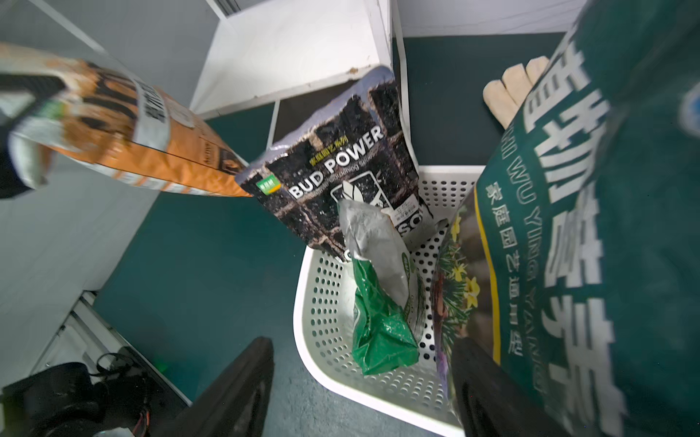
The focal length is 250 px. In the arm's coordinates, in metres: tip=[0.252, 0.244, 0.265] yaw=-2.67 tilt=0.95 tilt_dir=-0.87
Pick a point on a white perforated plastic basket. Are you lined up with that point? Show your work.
White perforated plastic basket: pixel (322, 302)
Going straight down, the gripper lands at: (398, 347)
Offset right in the picture ≈ -0.115 m
Offset up in the picture ≈ 0.045 m
Picture right, in the arm's axes = (cos(yaw), sin(yaw)) = (cos(-2.67), sin(-2.67)) = (-0.891, -0.454)
Picture up, in the arm's axes = (-sin(yaw), cos(yaw)) = (0.454, -0.891)
Move = offset right · picture right + offset up · picture up = -0.115 · (-0.891, -0.454) + 0.045 · (0.454, -0.891) = (0.123, 0.012) m
Goal = tip + move = (0.252, 0.244) + (0.123, 0.012) = (0.375, 0.256) m
Length of the move = √(0.123² + 0.012²) = 0.124 m
Lined up (within 0.02 m)? 0.124 ≥ 0.02, so no
